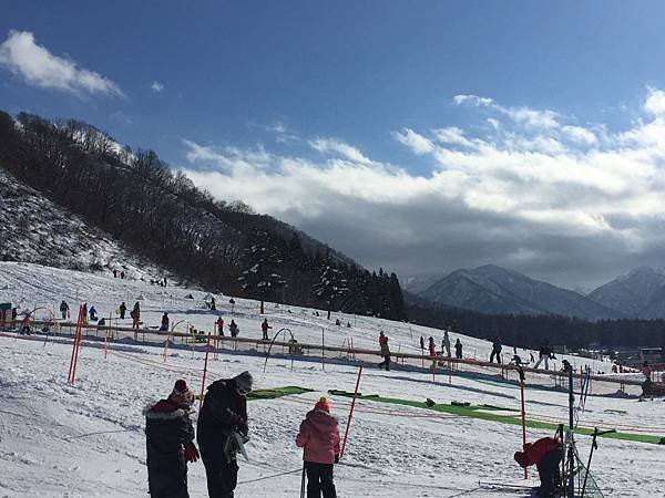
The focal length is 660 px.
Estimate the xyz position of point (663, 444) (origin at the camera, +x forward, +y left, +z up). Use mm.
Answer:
(14102, -7073, -4182)

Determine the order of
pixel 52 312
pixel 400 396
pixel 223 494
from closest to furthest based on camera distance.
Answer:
pixel 223 494 → pixel 400 396 → pixel 52 312

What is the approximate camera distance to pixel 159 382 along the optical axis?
48.0 ft

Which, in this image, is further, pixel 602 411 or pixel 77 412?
pixel 602 411

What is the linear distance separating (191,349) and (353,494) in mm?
20667

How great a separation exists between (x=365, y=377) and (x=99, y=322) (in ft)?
63.4

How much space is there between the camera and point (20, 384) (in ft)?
38.2

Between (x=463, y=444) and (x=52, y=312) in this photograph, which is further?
(x=52, y=312)

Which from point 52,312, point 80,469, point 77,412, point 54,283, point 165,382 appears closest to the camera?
point 80,469

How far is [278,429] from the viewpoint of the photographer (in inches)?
460

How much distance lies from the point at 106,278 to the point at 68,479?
165 feet

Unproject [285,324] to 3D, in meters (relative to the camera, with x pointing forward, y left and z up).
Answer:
(47.50, 3.39, -5.47)

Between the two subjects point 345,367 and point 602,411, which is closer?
point 602,411

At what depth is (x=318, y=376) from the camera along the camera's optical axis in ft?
69.3

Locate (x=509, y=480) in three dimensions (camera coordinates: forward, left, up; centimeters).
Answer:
(986, -264, -347)

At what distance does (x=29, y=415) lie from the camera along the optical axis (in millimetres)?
10227

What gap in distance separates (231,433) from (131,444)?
391 centimetres

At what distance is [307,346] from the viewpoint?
2977 cm

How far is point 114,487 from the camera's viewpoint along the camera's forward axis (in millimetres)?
8133

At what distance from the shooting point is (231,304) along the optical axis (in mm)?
54031

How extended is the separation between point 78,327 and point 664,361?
75.4 m

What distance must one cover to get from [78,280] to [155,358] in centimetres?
3363

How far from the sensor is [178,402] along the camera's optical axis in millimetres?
6516
